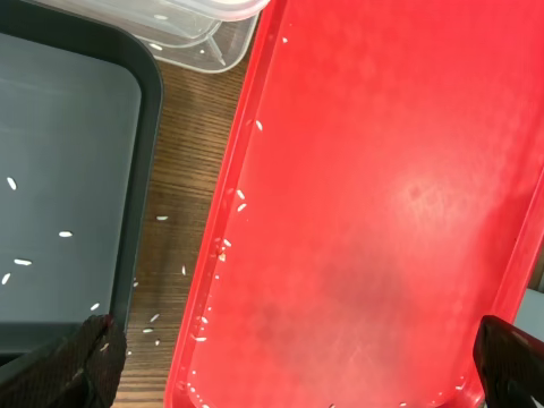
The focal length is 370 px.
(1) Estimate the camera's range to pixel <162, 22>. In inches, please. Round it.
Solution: 8 in
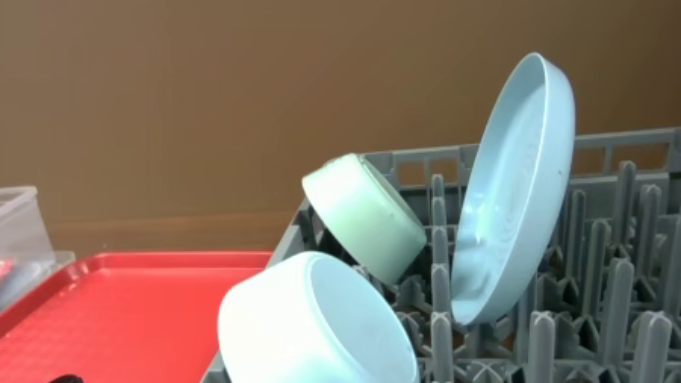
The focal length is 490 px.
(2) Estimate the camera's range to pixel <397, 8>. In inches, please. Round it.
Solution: 22 in
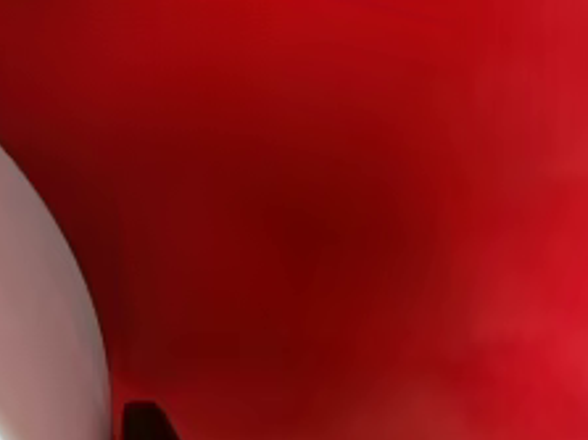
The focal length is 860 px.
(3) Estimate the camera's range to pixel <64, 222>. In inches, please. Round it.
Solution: 4 in
